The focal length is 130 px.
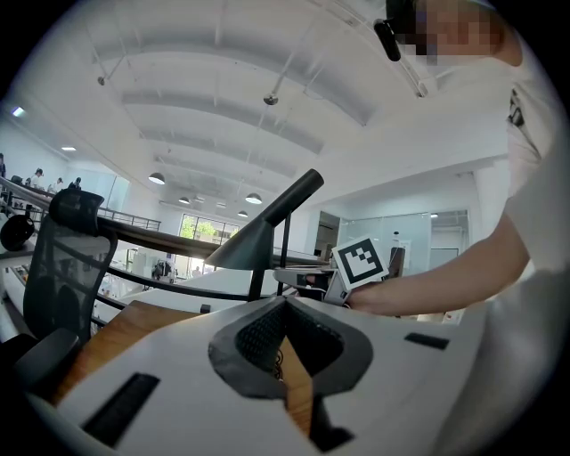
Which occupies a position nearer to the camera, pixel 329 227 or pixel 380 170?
pixel 380 170

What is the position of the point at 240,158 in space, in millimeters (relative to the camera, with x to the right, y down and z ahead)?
(-1493, -2345, 4075)

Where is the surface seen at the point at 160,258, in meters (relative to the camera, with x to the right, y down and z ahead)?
(-8.029, 1.931, 6.786)

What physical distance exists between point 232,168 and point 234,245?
18.220 ft

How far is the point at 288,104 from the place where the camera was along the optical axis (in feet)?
7.107

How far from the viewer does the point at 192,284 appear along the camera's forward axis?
1.874m

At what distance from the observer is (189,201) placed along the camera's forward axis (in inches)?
230.57

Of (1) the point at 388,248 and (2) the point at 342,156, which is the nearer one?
(2) the point at 342,156

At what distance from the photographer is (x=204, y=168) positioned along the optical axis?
4.788 meters

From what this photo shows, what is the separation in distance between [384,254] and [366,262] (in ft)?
13.107

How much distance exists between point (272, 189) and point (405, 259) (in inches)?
215.30

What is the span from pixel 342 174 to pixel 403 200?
4.968 feet

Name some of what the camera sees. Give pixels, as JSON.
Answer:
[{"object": "white ribbed ceiling", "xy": [222, 89]}]

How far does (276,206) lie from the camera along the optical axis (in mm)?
267

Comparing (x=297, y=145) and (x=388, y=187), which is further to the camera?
(x=297, y=145)

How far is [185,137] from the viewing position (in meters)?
3.329

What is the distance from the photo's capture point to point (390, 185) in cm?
164.5

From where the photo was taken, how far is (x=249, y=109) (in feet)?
8.110
